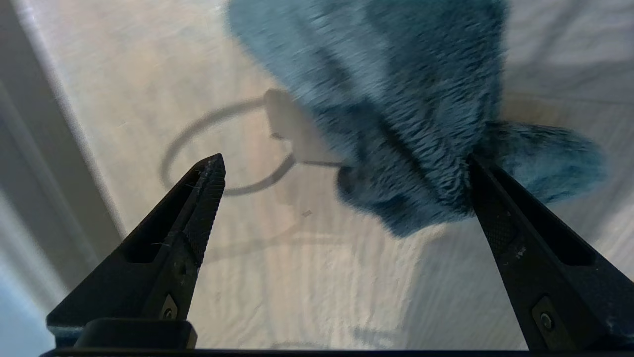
**Question:** quick q: pixel 151,84 under 0.083 metres from the cam? (Y/N)
**Answer:** N

**Question:** quick q: pixel 543,31 under 0.06 metres from the cam? (Y/N)
**Answer:** N

**Question:** quick q: pixel 222,301 under 0.2 metres from the cam? (Y/N)
**Answer:** N

**Question:** quick q: pixel 137,173 under 0.42 metres from the cam? (Y/N)
**Answer:** Y

**Question:** quick q: pixel 97,237 under 0.4 metres from the cam? (Y/N)
**Answer:** Y

**Question:** quick q: pixel 373,134 under 0.2 metres from the cam? (Y/N)
**Answer:** Y

**Question:** I want to know how far pixel 522,111 is from the camera. I need it in metres. Leave out the unit.
**Answer:** 0.149

**Question:** Please give distance of pixel 522,111 from pixel 137,173. I need it in metres. Leave out the unit.
**Answer:** 0.234

